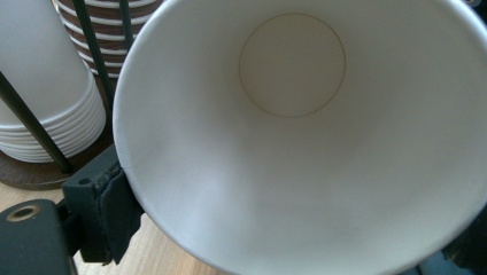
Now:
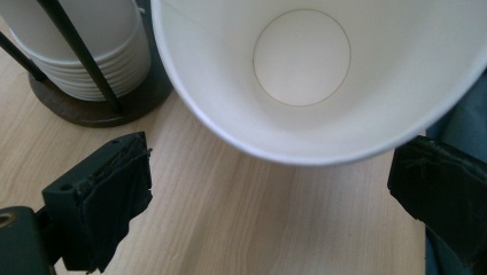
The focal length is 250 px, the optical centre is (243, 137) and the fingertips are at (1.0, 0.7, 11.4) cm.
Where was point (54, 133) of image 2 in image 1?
out of view
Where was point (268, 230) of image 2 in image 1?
out of view
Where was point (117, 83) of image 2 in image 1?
[66, 143]
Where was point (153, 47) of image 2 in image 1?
[108, 106]
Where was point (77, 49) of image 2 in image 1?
[20, 113]
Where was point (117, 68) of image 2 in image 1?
[67, 129]
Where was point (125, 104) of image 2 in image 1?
[76, 164]
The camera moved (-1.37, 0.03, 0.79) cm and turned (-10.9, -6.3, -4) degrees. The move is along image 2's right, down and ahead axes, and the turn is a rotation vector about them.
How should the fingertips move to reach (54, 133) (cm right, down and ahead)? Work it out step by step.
In image 1: out of view, so can't triangulate
Depth ≈ 18.6 cm
Right of the camera = (x - centre x) · depth / focal length = (54 - 243) · 18.6 / 250 = -14.1 cm
Down from the camera = (y - centre y) · depth / focal length = (133 - 137) · 18.6 / 250 = -0.3 cm
Offset = (right, down, depth) - fingertips = (-14.1, -0.3, 18.6) - (1.0, 0.7, 11.4) = (-15.1, -1.0, 7.2) cm
Would the fingertips close on that exact spot? no
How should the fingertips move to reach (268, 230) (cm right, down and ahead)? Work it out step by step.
In image 1: out of view, so can't triangulate
Depth ≈ 18.3 cm
Right of the camera = (x - centre x) · depth / focal length = (268 - 243) · 18.3 / 250 = 1.8 cm
Down from the camera = (y - centre y) · depth / focal length = (230 - 137) · 18.3 / 250 = 6.8 cm
Offset = (right, down, depth) - fingertips = (1.8, 6.8, 18.3) - (1.0, 0.7, 11.4) = (0.8, 6.1, 6.9) cm
Would the fingertips close on that exact spot? no
